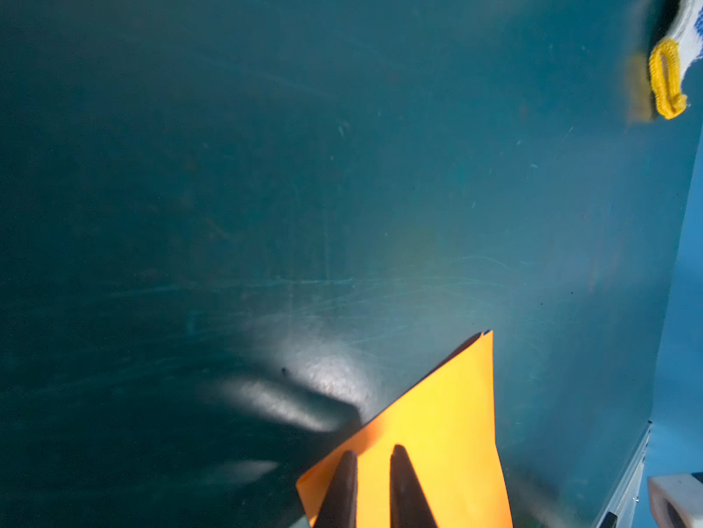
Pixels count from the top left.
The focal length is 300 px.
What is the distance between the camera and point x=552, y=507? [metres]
0.218 m
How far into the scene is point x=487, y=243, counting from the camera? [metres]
0.119 m
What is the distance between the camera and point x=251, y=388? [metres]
0.073 m
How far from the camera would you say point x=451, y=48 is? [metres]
0.095 m
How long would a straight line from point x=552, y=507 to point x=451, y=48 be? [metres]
0.308 m
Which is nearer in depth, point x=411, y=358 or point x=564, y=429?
point x=411, y=358
